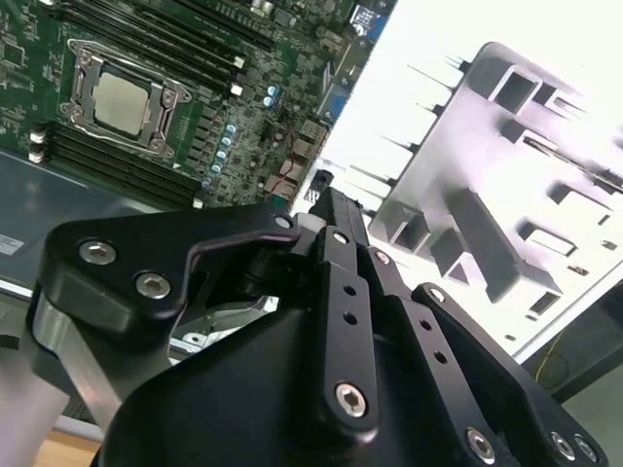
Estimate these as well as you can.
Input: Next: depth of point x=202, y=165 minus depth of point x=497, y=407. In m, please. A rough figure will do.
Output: 0.26 m
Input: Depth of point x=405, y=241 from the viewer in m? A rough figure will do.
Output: 0.38 m
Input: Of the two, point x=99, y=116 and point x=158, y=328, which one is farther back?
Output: point x=99, y=116
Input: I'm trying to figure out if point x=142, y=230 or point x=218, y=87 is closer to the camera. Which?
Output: point x=142, y=230
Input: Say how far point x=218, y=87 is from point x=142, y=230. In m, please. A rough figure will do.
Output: 0.26 m
